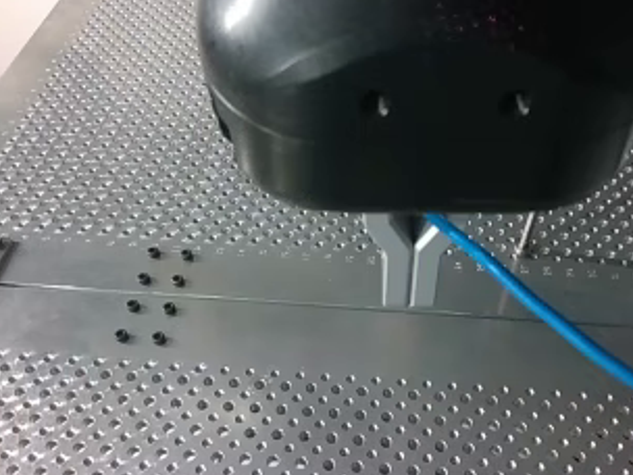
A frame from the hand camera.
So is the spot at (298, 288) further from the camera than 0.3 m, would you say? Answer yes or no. Yes
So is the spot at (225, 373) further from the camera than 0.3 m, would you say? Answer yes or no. Yes
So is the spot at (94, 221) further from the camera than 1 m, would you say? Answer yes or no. No
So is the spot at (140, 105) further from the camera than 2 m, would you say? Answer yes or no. No
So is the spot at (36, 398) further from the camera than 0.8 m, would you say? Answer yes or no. No
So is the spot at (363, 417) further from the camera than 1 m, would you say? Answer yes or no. No
